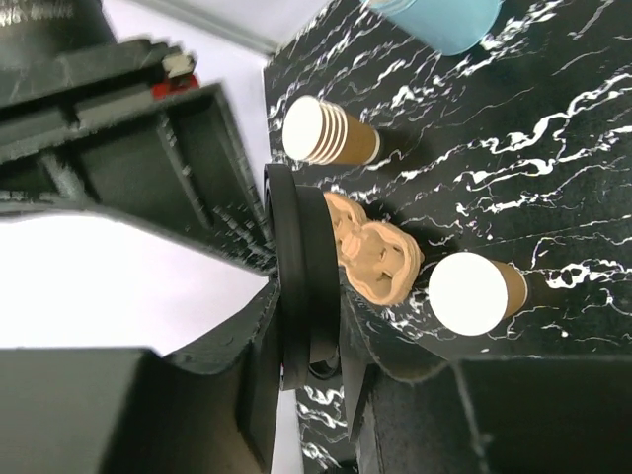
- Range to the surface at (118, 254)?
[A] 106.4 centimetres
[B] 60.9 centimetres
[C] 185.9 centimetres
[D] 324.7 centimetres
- B
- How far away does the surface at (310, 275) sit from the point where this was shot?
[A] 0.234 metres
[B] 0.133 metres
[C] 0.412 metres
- B
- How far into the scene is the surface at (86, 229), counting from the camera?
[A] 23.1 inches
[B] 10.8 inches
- A
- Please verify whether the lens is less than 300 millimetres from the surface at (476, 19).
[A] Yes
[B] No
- B
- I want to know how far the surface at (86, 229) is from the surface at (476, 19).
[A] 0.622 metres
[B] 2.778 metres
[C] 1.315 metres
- A
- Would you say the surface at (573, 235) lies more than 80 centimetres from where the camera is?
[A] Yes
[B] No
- B
